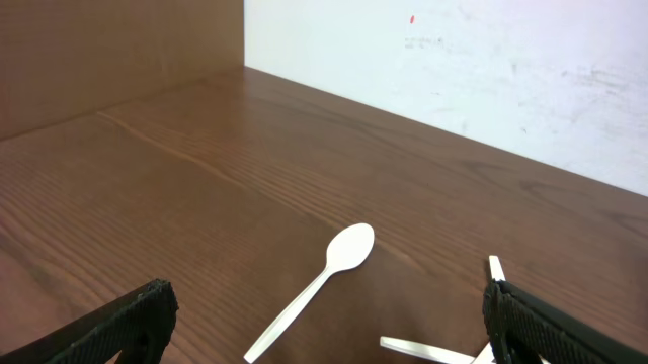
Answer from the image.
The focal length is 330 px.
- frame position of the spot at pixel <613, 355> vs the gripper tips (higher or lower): Lower.
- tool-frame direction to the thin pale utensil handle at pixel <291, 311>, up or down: Down.
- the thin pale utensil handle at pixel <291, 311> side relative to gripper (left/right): Left.
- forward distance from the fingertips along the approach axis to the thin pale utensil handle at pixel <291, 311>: 12.5 cm.
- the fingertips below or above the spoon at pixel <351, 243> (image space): Below.
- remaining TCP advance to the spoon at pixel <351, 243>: 19.5 cm.
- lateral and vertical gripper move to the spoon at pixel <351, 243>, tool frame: Right by 2.5 cm, down by 12.5 cm.
